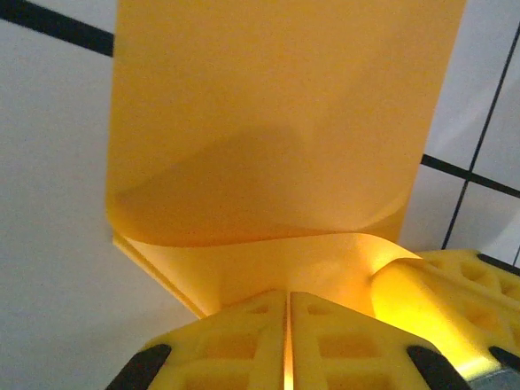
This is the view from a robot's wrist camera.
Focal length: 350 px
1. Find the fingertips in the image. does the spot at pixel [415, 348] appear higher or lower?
lower
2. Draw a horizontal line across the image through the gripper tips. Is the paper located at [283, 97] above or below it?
above
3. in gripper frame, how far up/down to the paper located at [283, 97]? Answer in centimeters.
up 5.2 cm
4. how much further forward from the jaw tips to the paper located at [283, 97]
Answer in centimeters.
1.7 cm
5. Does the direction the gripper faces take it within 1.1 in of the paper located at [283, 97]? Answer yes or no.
no
